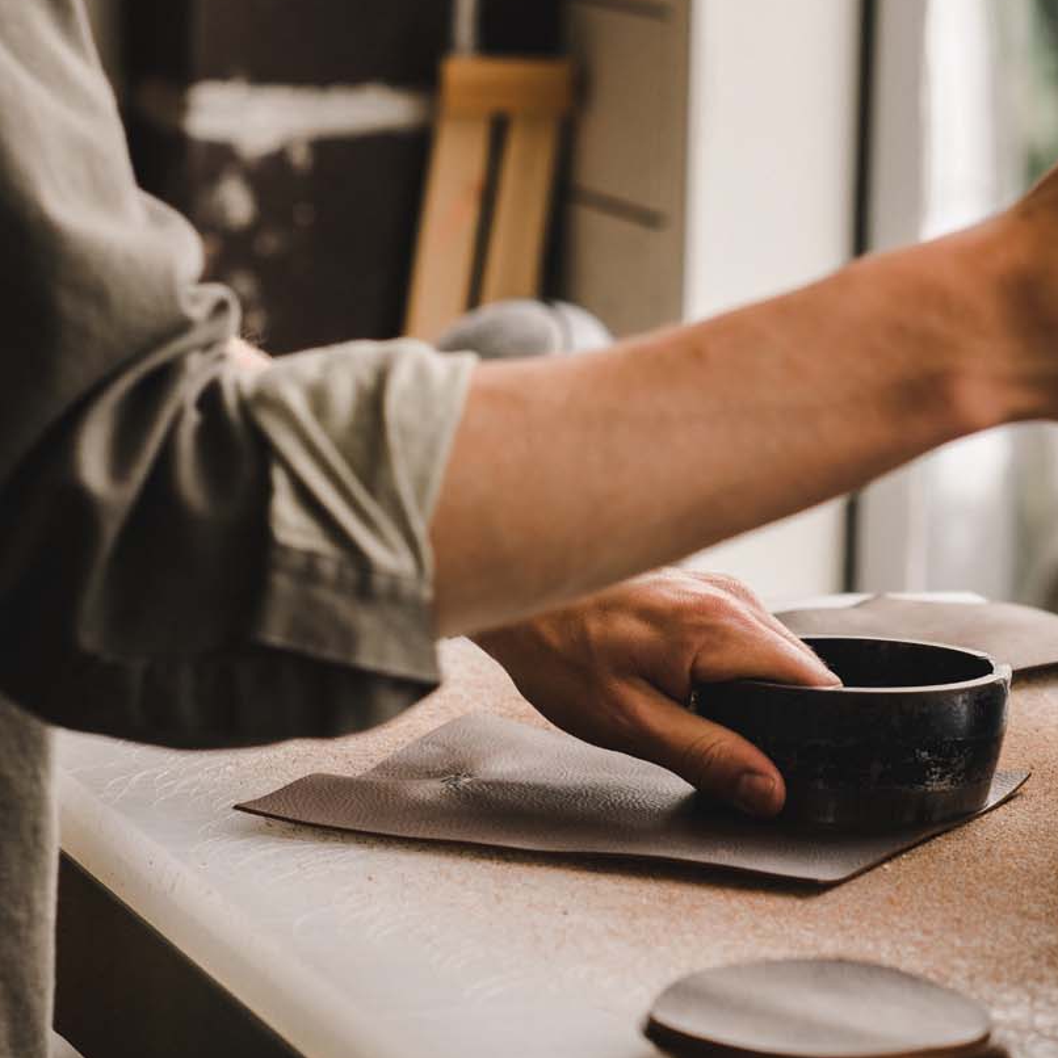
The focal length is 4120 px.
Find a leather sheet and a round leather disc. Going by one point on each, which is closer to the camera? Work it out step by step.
Leather sheet: pixel (574, 805), depth ≈ 134.1 cm
Round leather disc: pixel (825, 1028), depth ≈ 111.4 cm
Compare the depths: 111.4 < 134.1
Answer: round leather disc
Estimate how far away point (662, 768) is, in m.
1.382
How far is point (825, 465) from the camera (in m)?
1.124
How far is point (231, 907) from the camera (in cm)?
124.3
